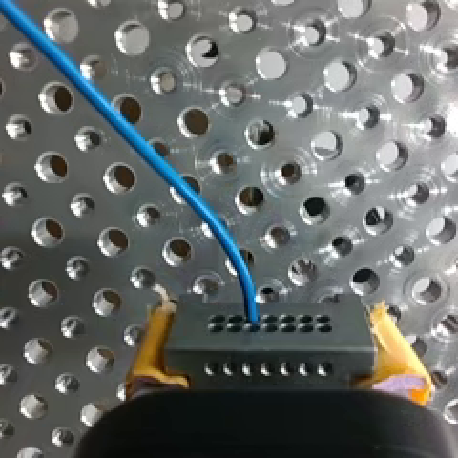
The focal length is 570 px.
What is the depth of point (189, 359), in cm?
10.9
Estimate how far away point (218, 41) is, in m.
0.17
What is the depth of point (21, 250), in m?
0.18
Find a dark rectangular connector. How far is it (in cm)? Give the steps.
Position in the image: (308, 348)
Edges: (168, 341), (371, 341)
Apparent size = 371 − 168 = 203 px
True size ≈ 3.9 cm
Distance from the camera = focal length × true size / apparent size = 570 × 3.9 / 203 = 11.0 cm
